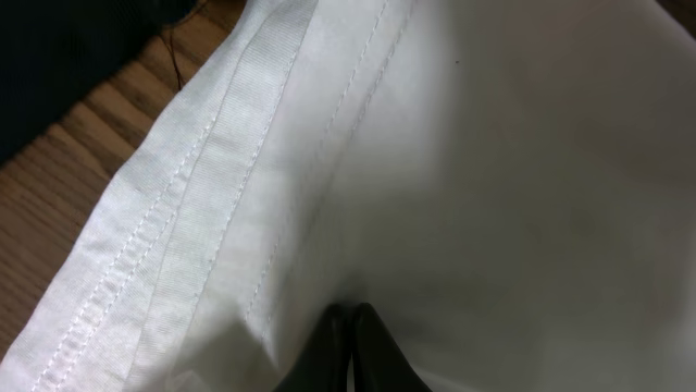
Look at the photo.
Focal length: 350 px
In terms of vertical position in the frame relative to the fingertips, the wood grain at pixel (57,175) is further up.
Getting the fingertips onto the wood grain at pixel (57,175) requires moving 8.2 centimetres to the left, 3.4 centimetres up and 2.1 centimetres forward.
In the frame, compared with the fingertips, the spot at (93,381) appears lower.
